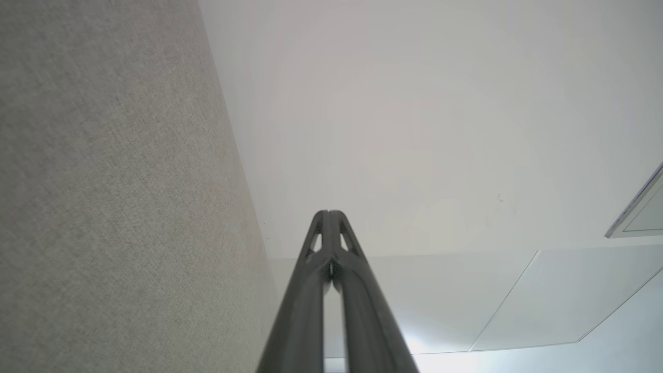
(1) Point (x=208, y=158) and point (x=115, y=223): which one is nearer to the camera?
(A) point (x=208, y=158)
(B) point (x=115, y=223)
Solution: B
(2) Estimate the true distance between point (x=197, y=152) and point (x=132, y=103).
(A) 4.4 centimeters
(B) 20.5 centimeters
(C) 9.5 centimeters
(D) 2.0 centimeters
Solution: C
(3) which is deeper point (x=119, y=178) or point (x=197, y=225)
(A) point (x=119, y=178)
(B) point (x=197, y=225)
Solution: B
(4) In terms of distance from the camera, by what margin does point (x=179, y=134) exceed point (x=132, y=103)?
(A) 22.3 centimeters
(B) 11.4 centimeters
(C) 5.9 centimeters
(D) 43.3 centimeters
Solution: C
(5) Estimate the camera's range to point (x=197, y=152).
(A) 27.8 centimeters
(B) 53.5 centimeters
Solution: A
